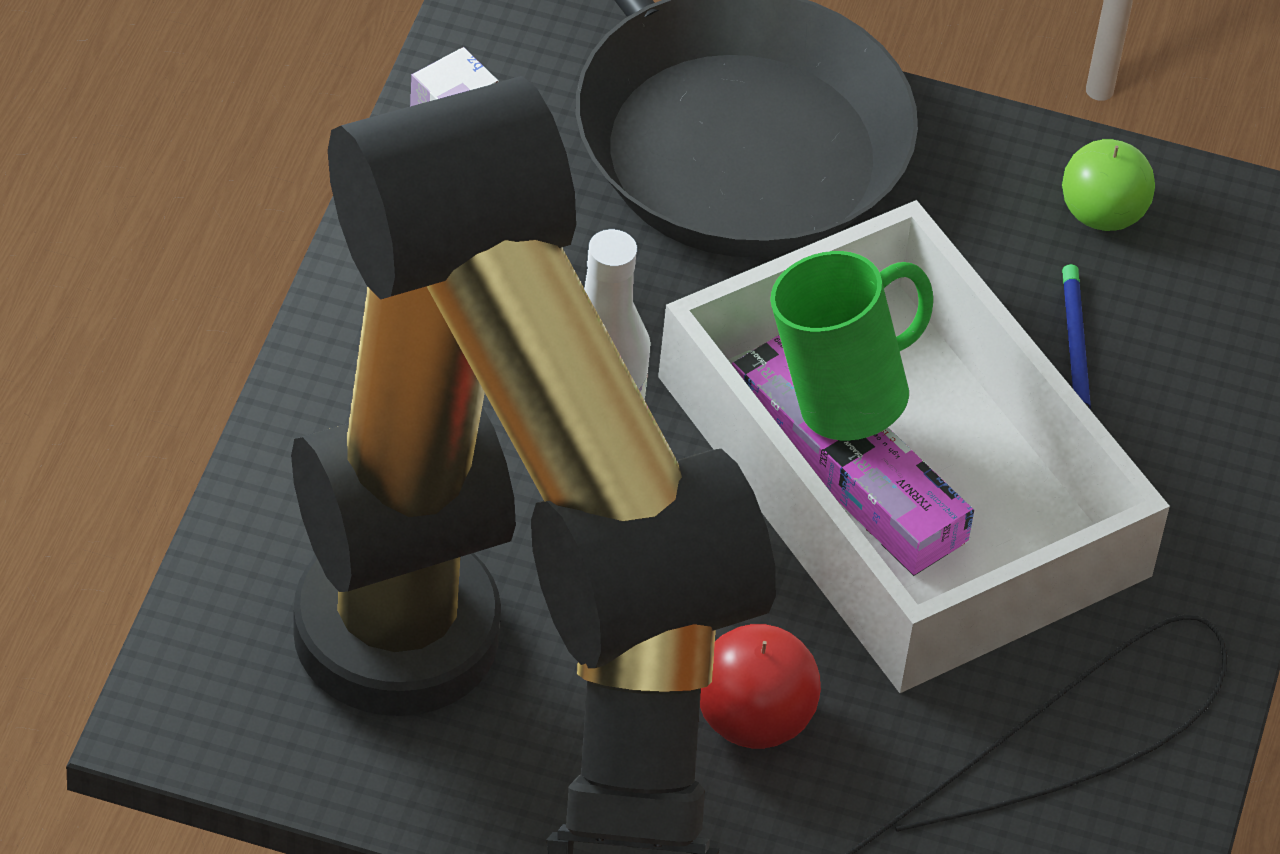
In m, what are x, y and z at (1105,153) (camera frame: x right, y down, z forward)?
(0.323, -0.190, 3.297)

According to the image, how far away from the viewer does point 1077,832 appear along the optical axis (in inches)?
118.33

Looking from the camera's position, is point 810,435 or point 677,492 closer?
point 677,492

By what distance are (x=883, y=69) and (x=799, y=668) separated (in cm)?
55.5

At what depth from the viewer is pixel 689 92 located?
133.13 inches

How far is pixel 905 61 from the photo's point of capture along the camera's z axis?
15.507ft

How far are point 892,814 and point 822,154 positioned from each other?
22.02 inches

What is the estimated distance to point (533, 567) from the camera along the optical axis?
3109 mm

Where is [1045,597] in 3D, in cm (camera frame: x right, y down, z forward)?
(26.3, 11.0, 307.9)

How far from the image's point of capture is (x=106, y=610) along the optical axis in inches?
166.68

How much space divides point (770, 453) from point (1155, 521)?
0.833ft

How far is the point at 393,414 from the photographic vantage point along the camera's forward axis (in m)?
2.808

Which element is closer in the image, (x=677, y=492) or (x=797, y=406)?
(x=677, y=492)

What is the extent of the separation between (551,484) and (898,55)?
6.901 feet

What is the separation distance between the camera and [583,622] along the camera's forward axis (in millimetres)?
2702

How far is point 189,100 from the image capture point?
15.185 feet

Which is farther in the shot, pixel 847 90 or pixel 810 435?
pixel 847 90

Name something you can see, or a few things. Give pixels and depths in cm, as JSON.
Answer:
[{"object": "box", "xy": [866, 472], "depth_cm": 312.9}, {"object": "pen", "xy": [1076, 333], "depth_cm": 325.4}]
